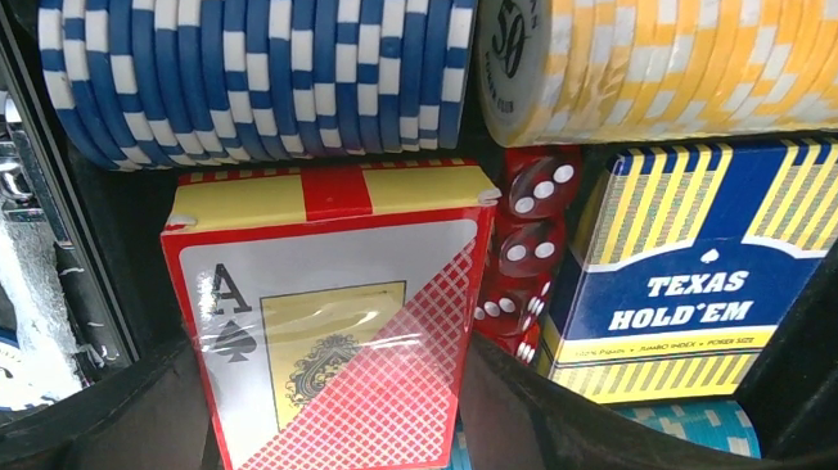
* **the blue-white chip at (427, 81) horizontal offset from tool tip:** 1.6 centimeters right
